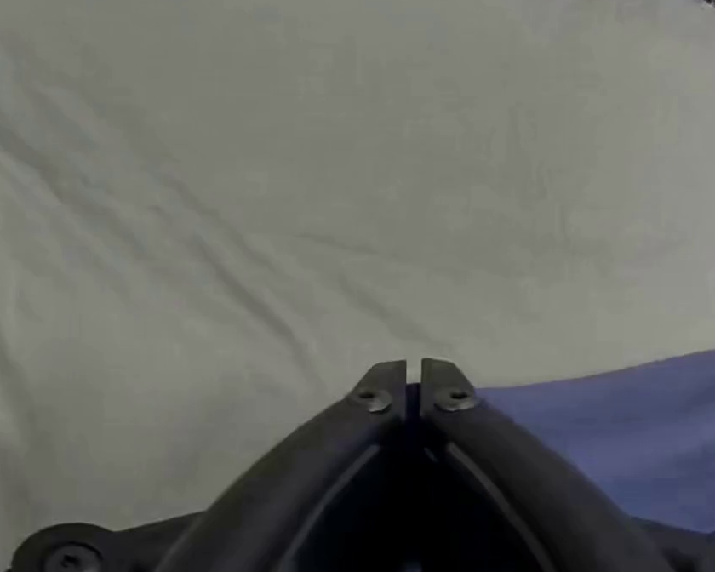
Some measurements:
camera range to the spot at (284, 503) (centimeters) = 8
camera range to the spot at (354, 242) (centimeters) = 28
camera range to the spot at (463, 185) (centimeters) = 32
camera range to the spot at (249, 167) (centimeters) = 30
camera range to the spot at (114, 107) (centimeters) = 30
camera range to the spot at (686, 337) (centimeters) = 28
